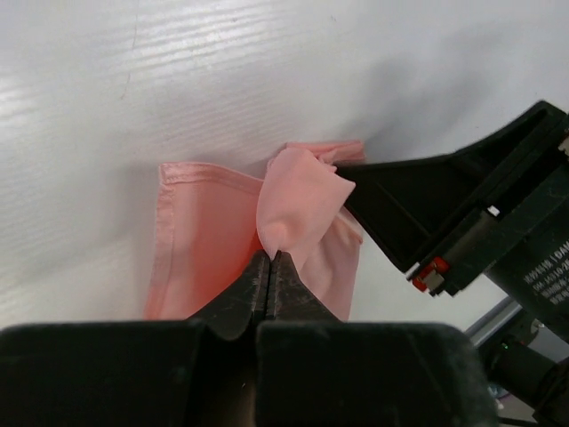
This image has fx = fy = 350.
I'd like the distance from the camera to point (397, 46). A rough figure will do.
About 23 centimetres.
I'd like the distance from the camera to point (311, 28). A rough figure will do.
About 20 centimetres.
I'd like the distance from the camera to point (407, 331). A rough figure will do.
About 3 centimetres.
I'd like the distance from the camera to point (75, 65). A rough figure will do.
About 15 centimetres.
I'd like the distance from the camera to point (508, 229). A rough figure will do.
About 15 centimetres.
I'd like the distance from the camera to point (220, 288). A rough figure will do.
About 21 centimetres.
